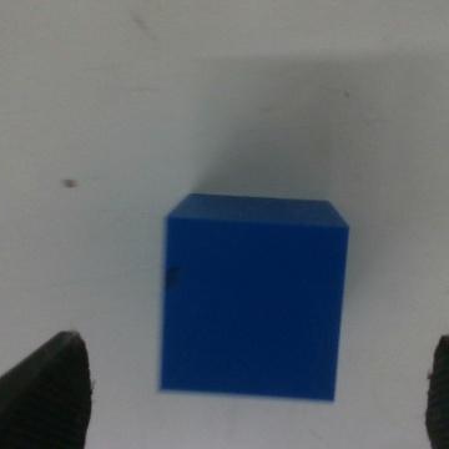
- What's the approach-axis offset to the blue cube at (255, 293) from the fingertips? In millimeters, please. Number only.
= 36
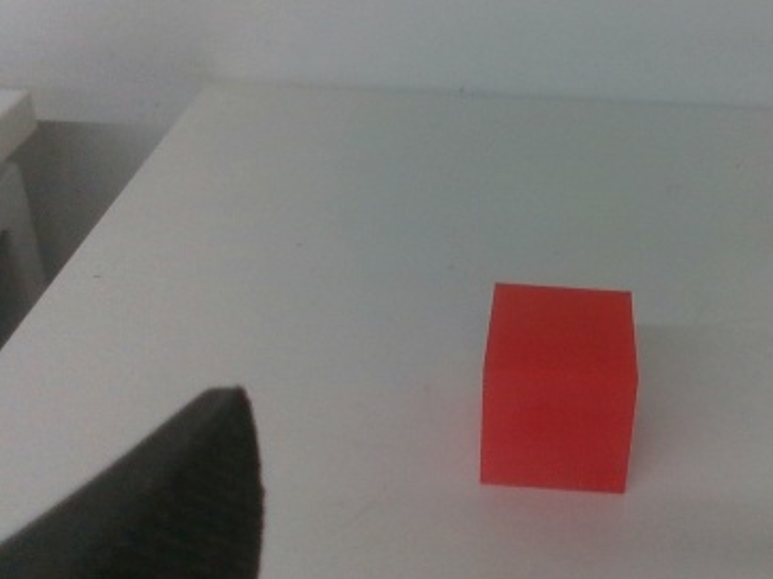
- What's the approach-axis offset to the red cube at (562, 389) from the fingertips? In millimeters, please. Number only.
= 180
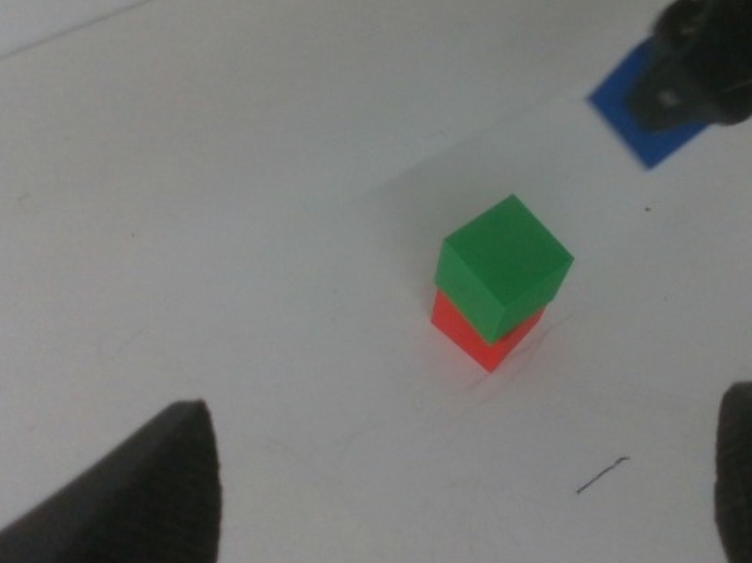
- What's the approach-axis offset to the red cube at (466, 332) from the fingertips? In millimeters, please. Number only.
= 326
